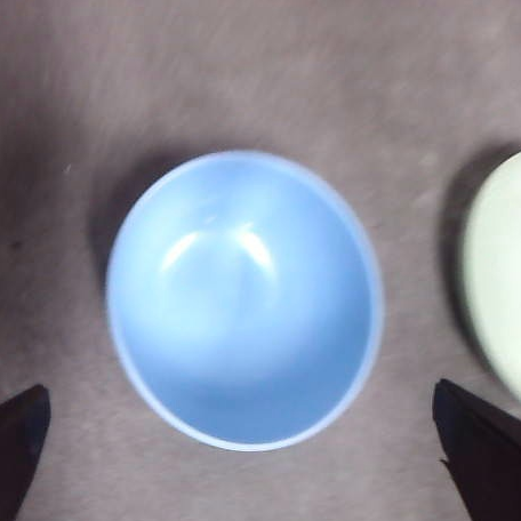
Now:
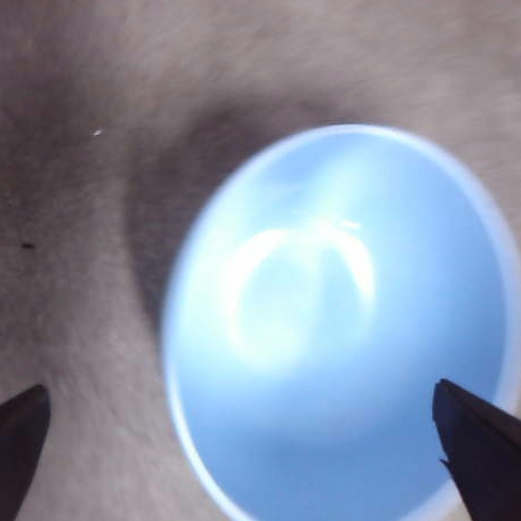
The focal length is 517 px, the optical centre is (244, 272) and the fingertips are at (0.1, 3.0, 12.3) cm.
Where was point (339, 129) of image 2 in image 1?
[232, 155]
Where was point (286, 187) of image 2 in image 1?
[201, 202]
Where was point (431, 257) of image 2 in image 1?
[316, 256]
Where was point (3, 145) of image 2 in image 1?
[0, 175]
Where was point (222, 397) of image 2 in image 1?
[162, 357]
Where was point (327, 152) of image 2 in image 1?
[226, 175]
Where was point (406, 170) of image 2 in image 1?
[289, 192]
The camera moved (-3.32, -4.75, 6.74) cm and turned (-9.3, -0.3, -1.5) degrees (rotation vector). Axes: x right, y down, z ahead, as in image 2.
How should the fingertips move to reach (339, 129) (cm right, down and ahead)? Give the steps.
In image 1: (232, 155)
Lens distortion: small
Without the rotation = (232, 155) rotated by (9.3, 0.3, 1.5) degrees = (239, 62)
Parallax in x = 239 − 339 = -100 px
Pixels from centre = 239 − 244 = -5 px
Depth = (focal length × move right − pixels from centre × move ahead) / parallax = (517 × (-3.32) − (-5) × 6.74) / (-100) = (-1716.44 − (-33.7)) / (-100) = -1682.74 / (-100) = 16.8 cm
Right of the camera = (x − centre x) × depth / focal length = (339 − 244) × 16.8 / 517 = 3.1 cm
Down from the camera = (y − centre y) × depth / focal length = (129 − 272) × 16.8 / 517 = -4.6 cm
From the fingertips = (right, down, depth) − fingertips = (3.1, -4.6, 16.8) − (0.1, 3.0, 12.3) = (3.0, -7.6, 4.5) cm
Is that point where the fingertips would close? no
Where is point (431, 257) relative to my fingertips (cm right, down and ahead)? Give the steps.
In image 1: (316, 256)
Lens distortion: small
Without the rotation = (316, 256) rotated by (9.3, 0.3, 1.5) degrees = (322, 173)
Parallax in x = 322 − 431 = -109 px
Pixels from centre = 322 − 244 = 78 px
Depth = (focal length × move right − pixels from centre × move ahead) / parallax = (517 × (-3.32) − 78 × 6.74) / (-109) = (-1716.44 − 525.72) / (-109) = -2242.16 / (-109) = 20.6 cm
Right of the camera = (x − centre x) × depth / focal length = (431 − 244) × 20.6 / 517 = 7.5 cm
Down from the camera = (y − centre y) × depth / focal length = (257 − 272) × 20.6 / 517 = -0.6 cm
From the fingertips = (right, down, depth) − fingertips = (7.5, -0.6, 20.6) − (0.1, 3.0, 12.3) = (7.4, -3.6, 8.3) cm
Is that point where the fingertips would close? no
